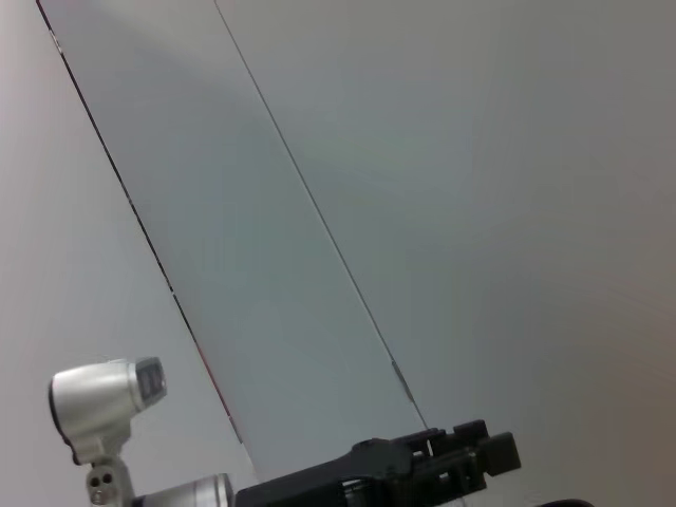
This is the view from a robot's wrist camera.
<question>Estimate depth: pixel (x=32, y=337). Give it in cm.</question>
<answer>87.5 cm.</answer>
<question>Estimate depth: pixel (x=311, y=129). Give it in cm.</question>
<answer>68.4 cm.</answer>
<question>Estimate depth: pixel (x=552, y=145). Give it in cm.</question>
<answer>50.1 cm.</answer>
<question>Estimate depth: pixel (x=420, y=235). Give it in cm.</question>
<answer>61.5 cm.</answer>
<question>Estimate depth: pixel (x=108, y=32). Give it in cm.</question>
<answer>93.5 cm.</answer>
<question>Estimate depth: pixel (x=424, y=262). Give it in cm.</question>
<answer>62.3 cm.</answer>
